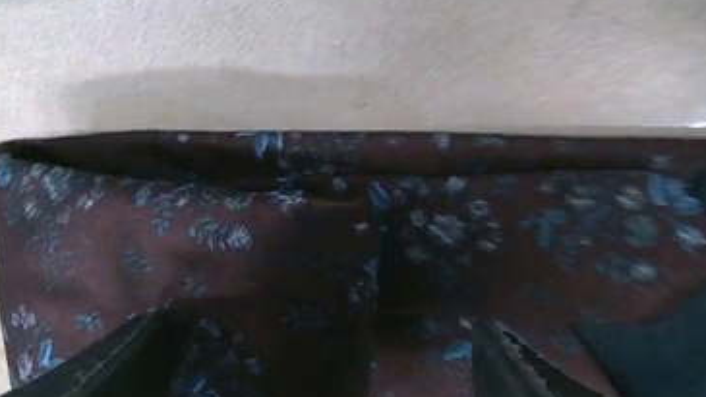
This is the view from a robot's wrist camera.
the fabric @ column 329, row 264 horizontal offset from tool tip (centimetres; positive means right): 0.2
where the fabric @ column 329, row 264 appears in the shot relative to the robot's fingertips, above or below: above
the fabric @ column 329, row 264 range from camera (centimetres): 14.5
